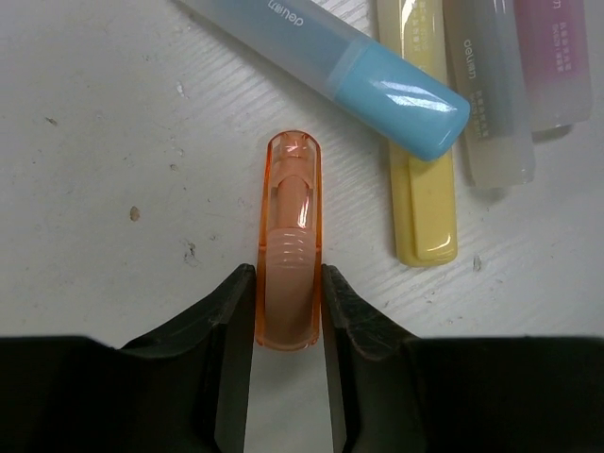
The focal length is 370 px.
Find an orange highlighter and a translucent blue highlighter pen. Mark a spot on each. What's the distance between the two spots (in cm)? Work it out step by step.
Orange highlighter: pixel (288, 287), depth ≈ 13.8 cm
Translucent blue highlighter pen: pixel (410, 108), depth ≈ 11.8 cm
Gap in the image plane ≈ 7.3 cm
Depth gap = 13.8 − 11.8 = 2.0 cm
Total distance = √(gap in the image plane² + depth gap²) = √(7.3² + 2.0²) = 7.6 cm
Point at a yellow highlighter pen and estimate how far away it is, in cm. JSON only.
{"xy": [411, 27], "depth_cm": 13.4}
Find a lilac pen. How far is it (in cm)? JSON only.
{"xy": [552, 37], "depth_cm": 13.4}
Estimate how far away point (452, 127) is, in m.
0.118
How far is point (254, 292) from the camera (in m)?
0.130
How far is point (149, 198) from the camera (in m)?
0.147
